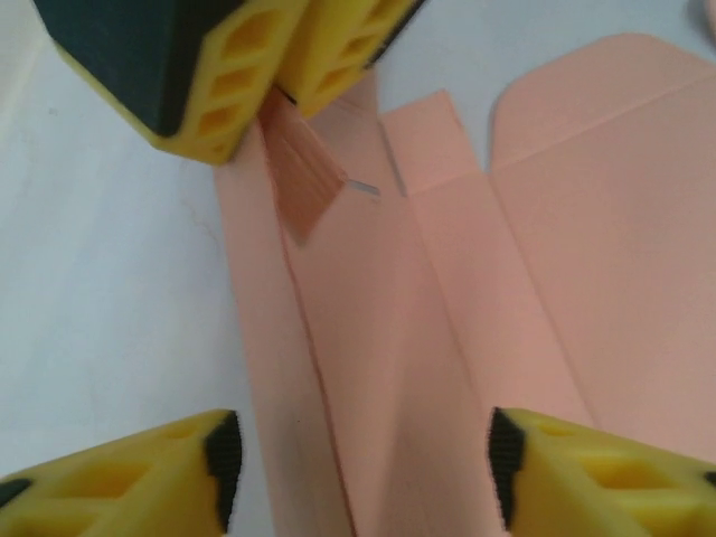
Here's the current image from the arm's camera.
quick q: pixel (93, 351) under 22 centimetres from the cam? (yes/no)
No
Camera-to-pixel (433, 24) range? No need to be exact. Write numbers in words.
Twenty-three centimetres
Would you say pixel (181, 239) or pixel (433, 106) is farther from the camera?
Pixel (181, 239)
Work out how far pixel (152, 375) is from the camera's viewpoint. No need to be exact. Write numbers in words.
Twenty-six centimetres
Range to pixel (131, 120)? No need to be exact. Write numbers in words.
Eight centimetres
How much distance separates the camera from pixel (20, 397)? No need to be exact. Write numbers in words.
Thirty centimetres
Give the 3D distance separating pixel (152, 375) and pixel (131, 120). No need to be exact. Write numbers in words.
Twenty-one centimetres
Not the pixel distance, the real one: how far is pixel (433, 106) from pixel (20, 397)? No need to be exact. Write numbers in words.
Thirty-three centimetres
